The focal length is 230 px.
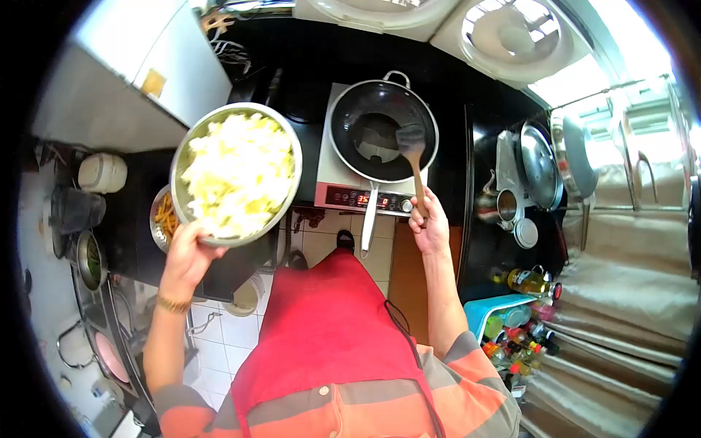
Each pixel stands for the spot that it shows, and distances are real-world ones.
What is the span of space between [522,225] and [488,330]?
0.370 meters

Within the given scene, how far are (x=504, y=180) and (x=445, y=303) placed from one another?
573 millimetres

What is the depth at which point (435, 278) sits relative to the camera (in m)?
0.450

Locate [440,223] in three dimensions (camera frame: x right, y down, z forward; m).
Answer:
(0.167, -0.006, 0.462)

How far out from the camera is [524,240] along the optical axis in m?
0.568

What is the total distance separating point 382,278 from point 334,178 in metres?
1.007

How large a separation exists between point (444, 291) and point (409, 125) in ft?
1.359

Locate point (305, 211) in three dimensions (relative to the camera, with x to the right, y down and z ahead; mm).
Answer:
(-360, -93, 1388)

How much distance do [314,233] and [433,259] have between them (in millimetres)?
1051

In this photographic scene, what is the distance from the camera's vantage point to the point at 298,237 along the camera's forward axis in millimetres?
1388

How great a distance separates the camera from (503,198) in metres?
0.688

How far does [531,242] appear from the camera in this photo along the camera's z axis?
0.562 m

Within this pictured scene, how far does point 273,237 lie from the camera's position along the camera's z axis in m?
1.299

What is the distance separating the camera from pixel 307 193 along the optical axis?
841mm

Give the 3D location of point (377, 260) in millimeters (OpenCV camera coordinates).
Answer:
(97, 226, 1495)

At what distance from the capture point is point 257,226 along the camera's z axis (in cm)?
32.6

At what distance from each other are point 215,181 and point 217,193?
0.019 metres

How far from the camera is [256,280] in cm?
120.3
